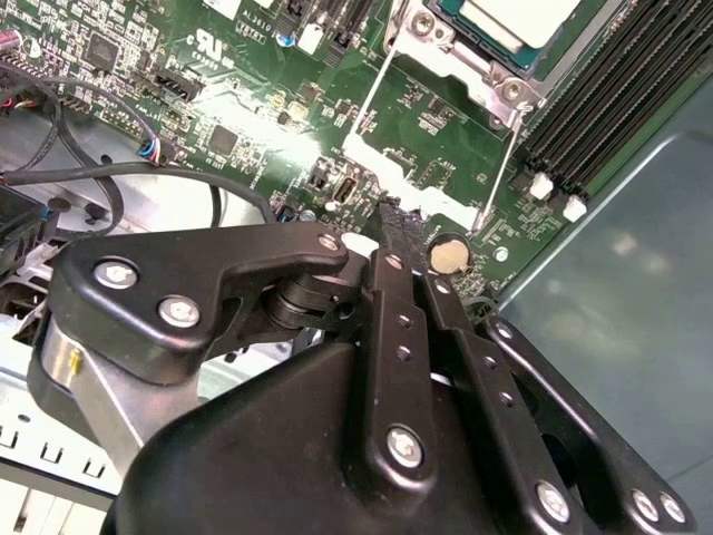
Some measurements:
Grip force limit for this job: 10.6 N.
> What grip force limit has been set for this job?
The grip force limit is set to 10.6 N.
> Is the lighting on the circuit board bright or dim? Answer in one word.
Bright
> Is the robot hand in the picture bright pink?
No, the robot hand is mostly black.
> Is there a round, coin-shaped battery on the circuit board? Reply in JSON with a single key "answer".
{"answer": "yes"}
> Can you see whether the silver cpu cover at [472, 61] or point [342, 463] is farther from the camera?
The silver cpu cover at [472, 61] is deeper.
